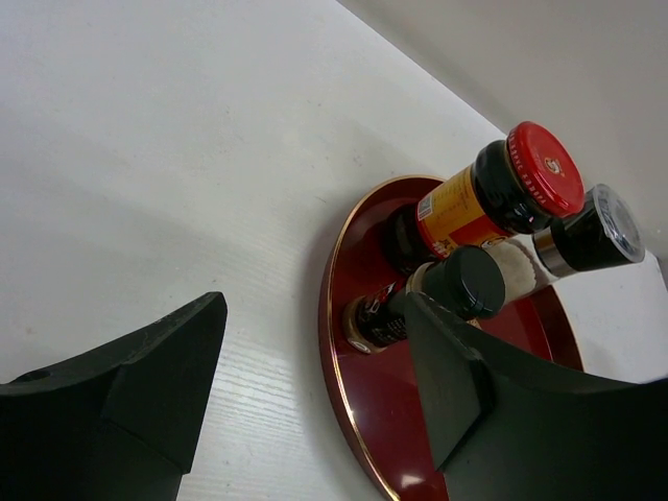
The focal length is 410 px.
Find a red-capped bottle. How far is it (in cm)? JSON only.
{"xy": [523, 182], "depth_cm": 23.5}
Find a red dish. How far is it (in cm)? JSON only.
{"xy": [372, 388], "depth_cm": 27.9}
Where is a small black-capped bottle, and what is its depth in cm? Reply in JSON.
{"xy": [464, 282], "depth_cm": 20.4}
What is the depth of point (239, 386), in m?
0.234
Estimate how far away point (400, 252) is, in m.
0.319
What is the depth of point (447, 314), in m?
0.117
